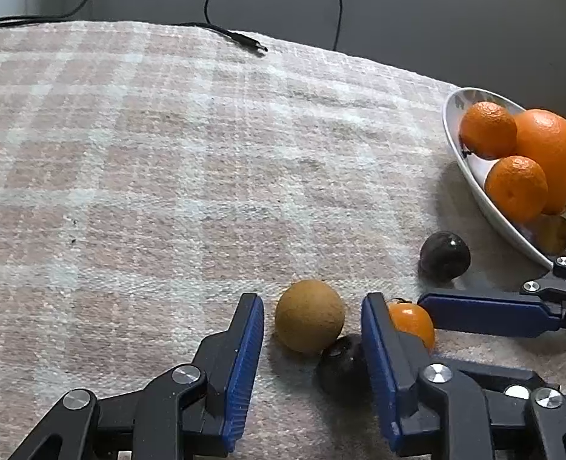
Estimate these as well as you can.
Pixel (50, 271) is less than 5 centimeters from camera, true? Answer in JSON. Answer: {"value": false}
Find the depth of pixel (303, 103). Measure in cm. Answer in JSON. Answer: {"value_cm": 22.5}
Depth comparison between pixel (10, 291) and pixel (286, 180): which is farther? Answer in JSON. Answer: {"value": "pixel (286, 180)"}
What depth would a depth sensor at the camera report for pixel (335, 277)? Measure in cm. Answer in JSON. Answer: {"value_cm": 15.9}
